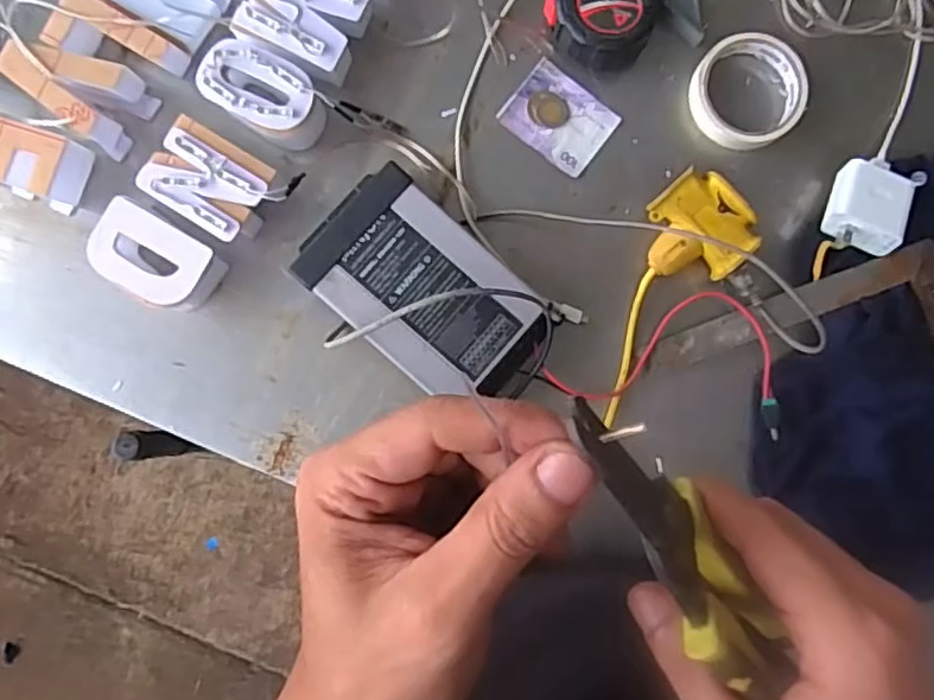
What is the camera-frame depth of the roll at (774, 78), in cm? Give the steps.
Edge pixels: (686, 91), (809, 91)
True span across the line of sight ≈ 9.9 cm
Apparent span = 809 - 686 = 123 px
Focal length ≈ 720 px
Depth = focal length × true span / apparent span = 720 × 9.9 / 123 = 58.0 cm
